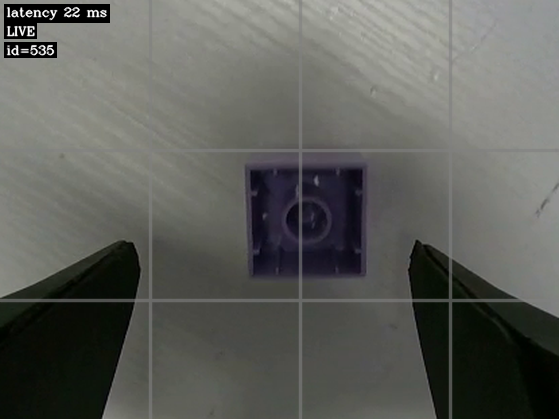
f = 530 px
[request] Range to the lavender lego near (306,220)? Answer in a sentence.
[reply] The camera sees the lavender lego near (306,220) at a depth of 5.6 in.
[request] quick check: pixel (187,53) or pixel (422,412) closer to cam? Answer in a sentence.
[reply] Of pixel (422,412) and pixel (187,53), the one nearer the lens is pixel (187,53).
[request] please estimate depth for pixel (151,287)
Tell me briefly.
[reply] The distance between the lens and pixel (151,287) is 6.7 in.
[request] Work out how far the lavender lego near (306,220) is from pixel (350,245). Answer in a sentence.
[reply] In the real scene, the lavender lego near (306,220) and pixel (350,245) are separated by 0.5 in, point to point.
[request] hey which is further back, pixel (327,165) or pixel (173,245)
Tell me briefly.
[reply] For pixel (327,165) versus pixel (173,245), the deeper object is pixel (173,245).
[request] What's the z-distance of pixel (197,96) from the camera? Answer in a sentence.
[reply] From the viewpoint of this photo, pixel (197,96) is 6.0 in away.
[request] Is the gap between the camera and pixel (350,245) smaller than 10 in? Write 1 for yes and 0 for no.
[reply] 1
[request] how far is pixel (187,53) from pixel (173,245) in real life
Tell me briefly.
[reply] distance from pixel (173,245) to pixel (187,53) is roughly 2.3 in
